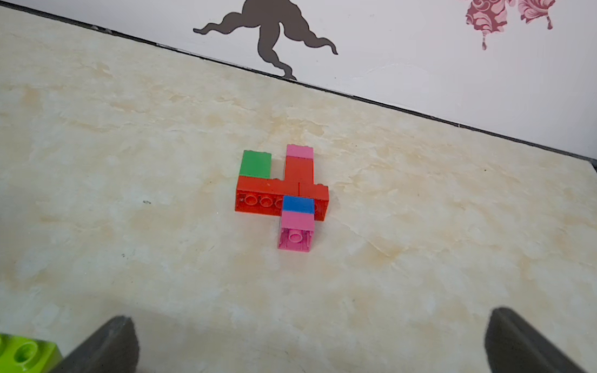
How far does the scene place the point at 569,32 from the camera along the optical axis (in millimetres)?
494

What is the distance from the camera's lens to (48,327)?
29.9 centimetres

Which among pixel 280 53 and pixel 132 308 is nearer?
pixel 132 308

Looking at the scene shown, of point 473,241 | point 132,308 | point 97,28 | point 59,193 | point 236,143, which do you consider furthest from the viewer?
point 97,28

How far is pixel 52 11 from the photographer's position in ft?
2.130

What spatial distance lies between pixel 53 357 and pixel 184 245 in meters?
0.177

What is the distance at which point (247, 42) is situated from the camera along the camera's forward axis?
608 millimetres

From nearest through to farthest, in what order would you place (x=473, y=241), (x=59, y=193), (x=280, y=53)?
(x=59, y=193) < (x=473, y=241) < (x=280, y=53)

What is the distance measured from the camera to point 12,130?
1.406 ft

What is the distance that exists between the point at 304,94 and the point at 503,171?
1.021ft

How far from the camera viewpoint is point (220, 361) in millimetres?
300

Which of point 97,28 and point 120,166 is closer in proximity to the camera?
point 120,166

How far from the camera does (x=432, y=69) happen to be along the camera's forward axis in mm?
572

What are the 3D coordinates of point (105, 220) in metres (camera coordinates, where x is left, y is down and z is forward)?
(0.185, 0.028, 0.366)

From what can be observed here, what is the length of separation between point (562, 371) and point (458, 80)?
0.577m

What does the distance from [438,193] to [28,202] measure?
0.446 metres

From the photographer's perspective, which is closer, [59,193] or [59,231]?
[59,231]

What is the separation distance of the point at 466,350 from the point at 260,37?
19.73 inches

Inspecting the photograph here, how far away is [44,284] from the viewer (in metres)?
0.319

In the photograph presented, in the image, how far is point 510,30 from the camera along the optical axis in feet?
1.674

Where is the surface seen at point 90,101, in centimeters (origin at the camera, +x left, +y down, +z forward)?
(27.5, -10.8, 48.2)

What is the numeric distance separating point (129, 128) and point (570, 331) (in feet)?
1.690

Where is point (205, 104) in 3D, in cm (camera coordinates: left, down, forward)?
(13.2, -11.2, 51.3)
